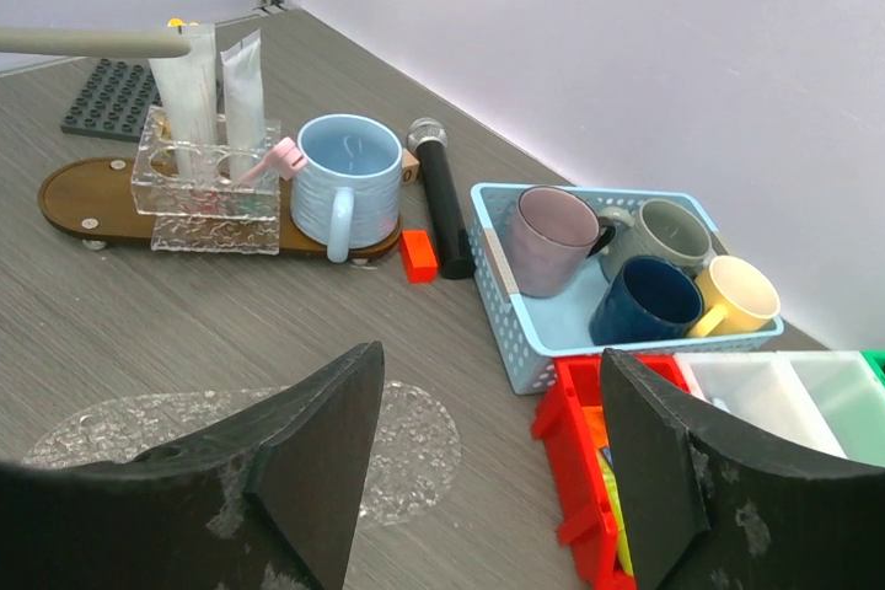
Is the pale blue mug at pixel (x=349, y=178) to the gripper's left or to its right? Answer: left
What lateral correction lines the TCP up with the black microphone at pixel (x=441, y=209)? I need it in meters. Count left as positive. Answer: 0.059
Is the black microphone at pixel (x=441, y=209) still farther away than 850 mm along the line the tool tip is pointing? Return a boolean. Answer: false
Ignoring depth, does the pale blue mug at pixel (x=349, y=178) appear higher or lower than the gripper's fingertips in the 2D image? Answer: higher
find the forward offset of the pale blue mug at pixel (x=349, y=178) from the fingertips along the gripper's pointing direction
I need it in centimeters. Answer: 27.6
